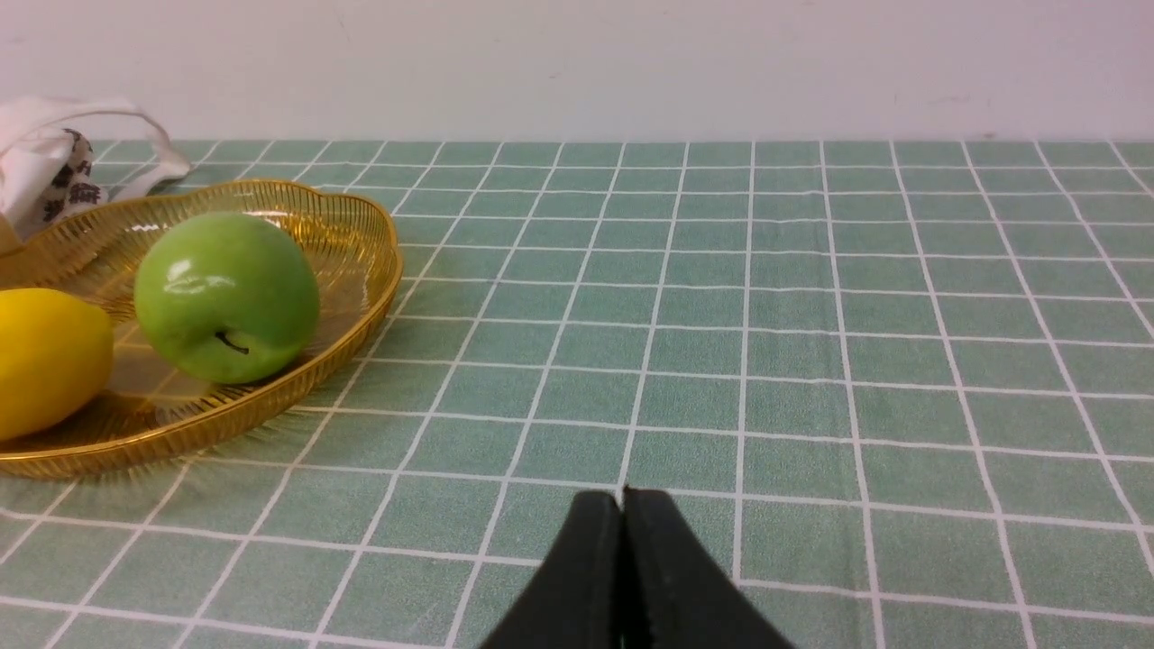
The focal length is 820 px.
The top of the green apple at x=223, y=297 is 3.0 in above the table.
